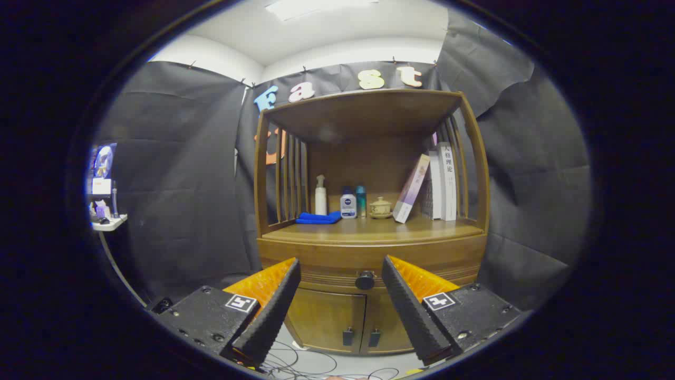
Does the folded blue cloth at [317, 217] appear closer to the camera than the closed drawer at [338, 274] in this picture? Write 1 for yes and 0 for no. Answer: 0
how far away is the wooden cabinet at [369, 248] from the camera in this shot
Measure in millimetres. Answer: 312
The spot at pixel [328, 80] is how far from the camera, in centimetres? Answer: 95.0
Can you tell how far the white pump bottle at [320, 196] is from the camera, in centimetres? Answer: 65.2
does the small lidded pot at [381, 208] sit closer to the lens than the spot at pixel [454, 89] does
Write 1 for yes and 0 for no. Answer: 1
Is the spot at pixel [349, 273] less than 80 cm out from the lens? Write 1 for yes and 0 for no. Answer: 1
